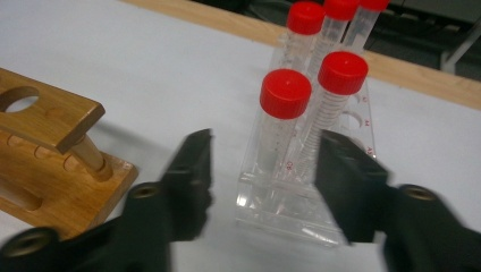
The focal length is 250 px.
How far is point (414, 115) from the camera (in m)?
0.276
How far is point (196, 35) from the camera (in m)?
0.351
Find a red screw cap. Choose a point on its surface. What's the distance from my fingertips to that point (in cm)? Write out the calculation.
Where the fingertips would meet: at (259, 154), depth ~ 11.2 cm
Red screw cap: at (304, 20), depth ~ 14.1 cm
Ahead = object depth - fingertip depth = 14.1 - 11.2 = 2.9 cm
Right of the fingertips ~ 2.8 cm
Down from the fingertips ~ -7.5 cm
Distance = sqrt(ahead**2 + right**2 + down**2) = sqrt(2.9**2 + 2.8**2 + (-7.5)**2) = 8.5 cm
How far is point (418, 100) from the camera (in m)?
0.292
